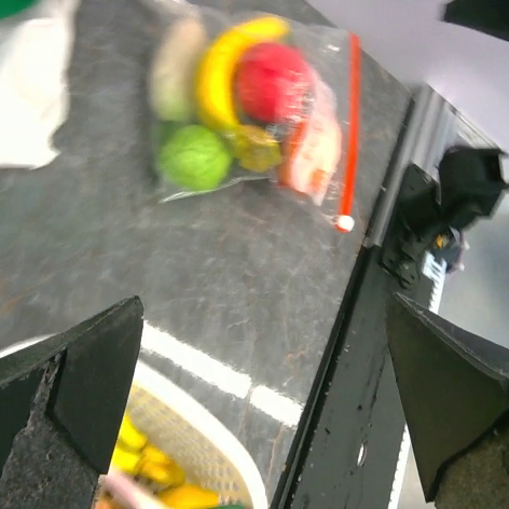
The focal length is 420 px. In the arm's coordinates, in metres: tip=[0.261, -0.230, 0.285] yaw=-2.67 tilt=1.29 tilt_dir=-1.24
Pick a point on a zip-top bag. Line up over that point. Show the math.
Zip-top bag: at (329, 67)
Spot straight below the gripper: (131, 375)
Offset right in the image ≈ 0.167 m
Offset up in the image ≈ 0.341 m
Image right, in the arm's axes = (cos(yaw), sin(yaw)) = (cos(-2.67), sin(-2.67)) = (-0.891, -0.454)
Image up, in the arm's axes = (-sin(yaw), cos(yaw)) = (0.454, -0.891)
Move = offset right × image right + offset up × image up = 0.167 × (-0.891, -0.454) + 0.341 × (0.454, -0.891) = (0.006, -0.380) m
New position = tip + move = (0.261, -0.230) + (0.006, -0.380) = (0.267, -0.610) m
Distance to move = √(0.006² + (-0.380)²) = 0.380 m
Lined up before the move (within 0.02 m)? 0.380 ≥ 0.02, so no
